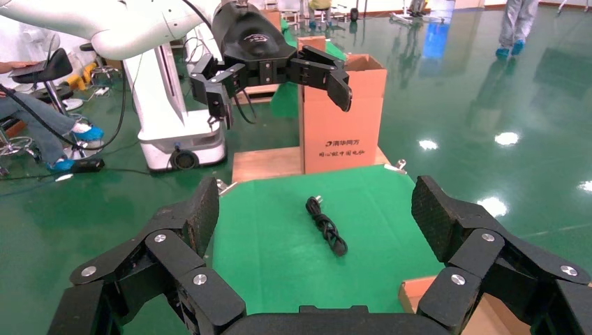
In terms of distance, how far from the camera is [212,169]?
1879 millimetres

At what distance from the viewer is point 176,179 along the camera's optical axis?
1.84 metres

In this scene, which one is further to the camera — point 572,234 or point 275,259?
point 572,234

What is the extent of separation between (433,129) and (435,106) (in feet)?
1.30

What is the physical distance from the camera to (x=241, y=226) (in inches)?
32.30

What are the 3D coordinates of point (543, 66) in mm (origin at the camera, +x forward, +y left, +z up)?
(3056, -2488, 1058)

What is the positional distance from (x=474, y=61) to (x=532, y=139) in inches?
64.13

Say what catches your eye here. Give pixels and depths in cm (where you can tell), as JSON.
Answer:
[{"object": "power cord", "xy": [325, 225]}, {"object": "tall cardboard carton", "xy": [342, 122], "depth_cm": 128.2}]

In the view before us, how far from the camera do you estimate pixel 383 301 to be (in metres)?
0.62

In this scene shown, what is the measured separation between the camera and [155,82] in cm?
160.4

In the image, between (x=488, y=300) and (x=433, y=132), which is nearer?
(x=488, y=300)

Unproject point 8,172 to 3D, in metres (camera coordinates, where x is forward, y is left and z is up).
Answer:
(1.971, 1.894, -0.012)

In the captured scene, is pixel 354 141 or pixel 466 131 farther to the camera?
pixel 466 131

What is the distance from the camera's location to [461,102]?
2.46 m

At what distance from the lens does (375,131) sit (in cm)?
132.4

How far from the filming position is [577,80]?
9.018 feet

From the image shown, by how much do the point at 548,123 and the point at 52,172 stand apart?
3416 mm

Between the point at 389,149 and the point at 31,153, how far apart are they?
2436 mm
